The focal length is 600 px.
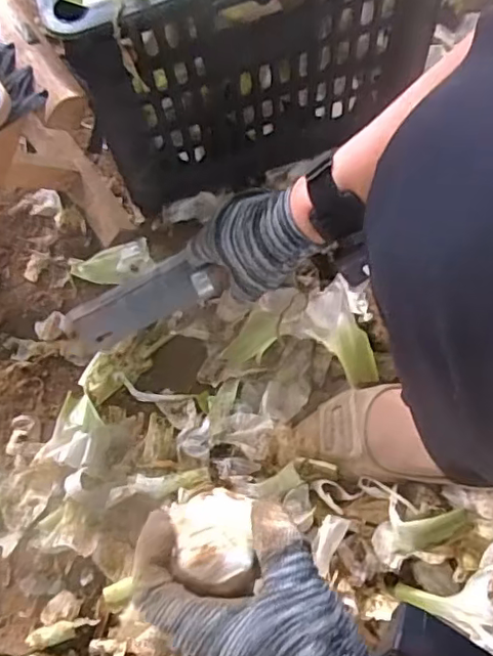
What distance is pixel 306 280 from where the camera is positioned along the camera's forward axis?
1.918ft

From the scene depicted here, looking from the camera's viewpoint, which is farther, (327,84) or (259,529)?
(327,84)

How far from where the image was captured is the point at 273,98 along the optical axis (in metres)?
0.545

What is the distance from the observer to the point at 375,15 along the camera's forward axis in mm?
493

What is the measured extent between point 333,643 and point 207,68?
16.76 inches

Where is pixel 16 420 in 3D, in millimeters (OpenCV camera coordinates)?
(-218, 89, 548)

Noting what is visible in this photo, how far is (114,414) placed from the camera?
54.1 centimetres

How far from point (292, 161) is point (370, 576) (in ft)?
1.317

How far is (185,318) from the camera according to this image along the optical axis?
1.873 feet

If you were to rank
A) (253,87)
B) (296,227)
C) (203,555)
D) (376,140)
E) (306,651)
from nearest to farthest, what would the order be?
(306,651) → (203,555) → (376,140) → (296,227) → (253,87)

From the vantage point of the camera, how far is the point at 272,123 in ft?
1.883

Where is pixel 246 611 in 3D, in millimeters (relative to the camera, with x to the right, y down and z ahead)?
(-1, 132, 266)

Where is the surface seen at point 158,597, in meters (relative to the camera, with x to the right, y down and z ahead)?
(-0.043, 0.129, 0.272)

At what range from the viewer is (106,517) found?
49.8cm

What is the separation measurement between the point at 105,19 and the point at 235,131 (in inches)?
7.11

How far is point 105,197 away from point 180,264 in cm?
13.9

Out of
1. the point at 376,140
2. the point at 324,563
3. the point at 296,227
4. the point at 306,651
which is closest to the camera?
the point at 306,651

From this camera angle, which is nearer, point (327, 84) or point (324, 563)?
point (324, 563)

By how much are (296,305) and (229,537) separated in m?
0.296

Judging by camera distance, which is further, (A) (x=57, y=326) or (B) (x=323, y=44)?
(A) (x=57, y=326)

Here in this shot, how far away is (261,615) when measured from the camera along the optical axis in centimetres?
26.1

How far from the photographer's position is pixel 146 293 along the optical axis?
55.0 centimetres

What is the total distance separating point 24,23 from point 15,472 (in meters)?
0.367
